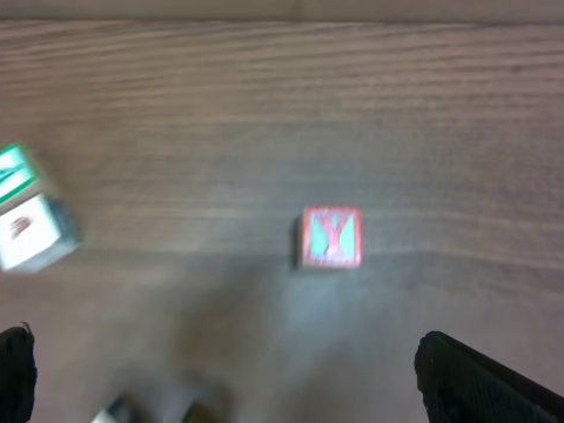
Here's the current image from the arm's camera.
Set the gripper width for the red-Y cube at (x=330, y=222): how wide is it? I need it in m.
Something like 0.031 metres.
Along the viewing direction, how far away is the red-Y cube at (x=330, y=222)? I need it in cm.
Around 19.8 centimetres.
